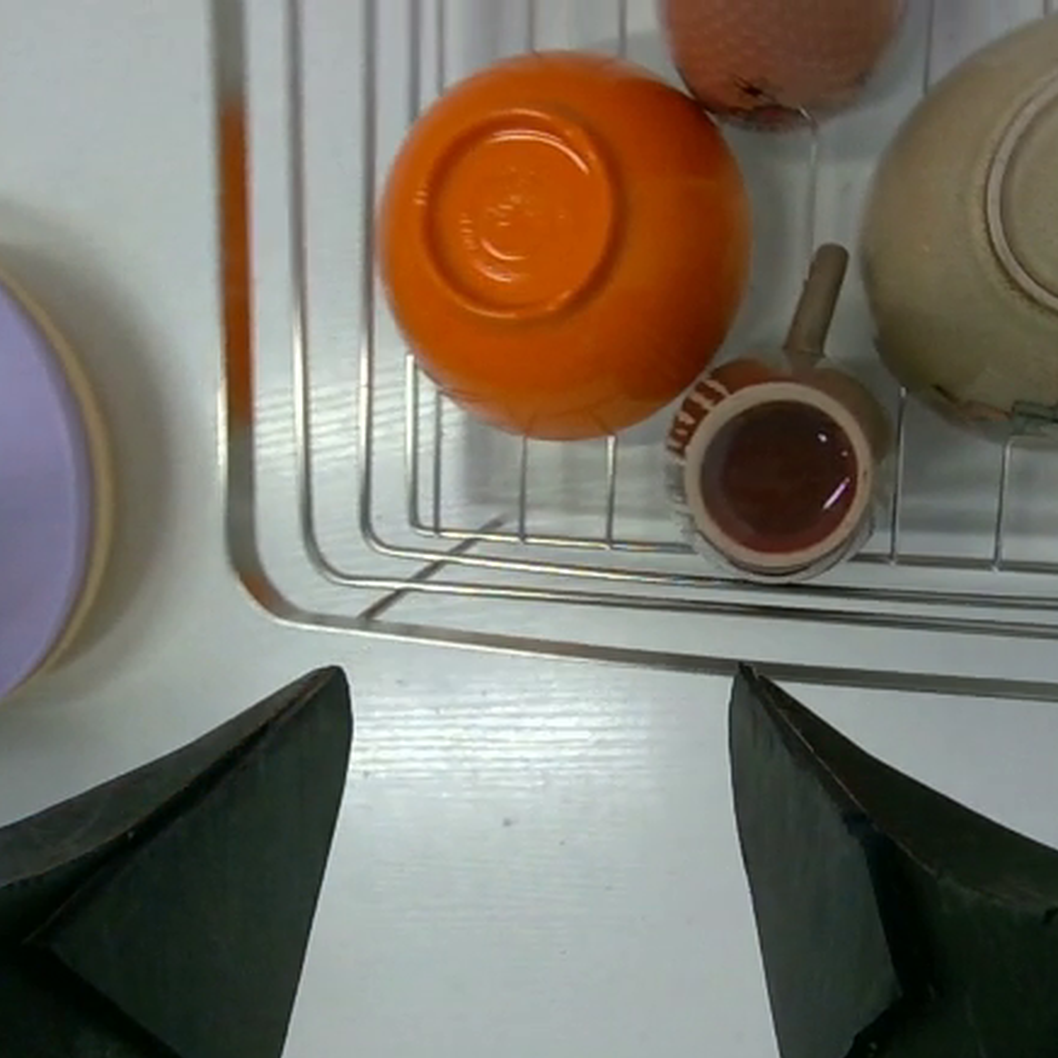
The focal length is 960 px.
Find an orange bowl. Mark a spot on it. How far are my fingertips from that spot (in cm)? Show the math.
Where the fingertips would meet: at (535, 694), depth ~ 14.9 cm
Orange bowl: at (562, 223), depth ~ 24.5 cm
Ahead = object depth - fingertip depth = 24.5 - 14.9 = 9.6 cm
Right of the fingertips ~ 0.4 cm
Down from the fingertips ~ -10.9 cm
Total distance = sqrt(ahead**2 + right**2 + down**2) = sqrt(9.6**2 + 0.4**2 + (-10.9)**2) = 14.5 cm
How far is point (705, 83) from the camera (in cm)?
25.5
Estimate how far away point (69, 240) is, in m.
0.38
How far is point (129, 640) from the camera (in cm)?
39.7
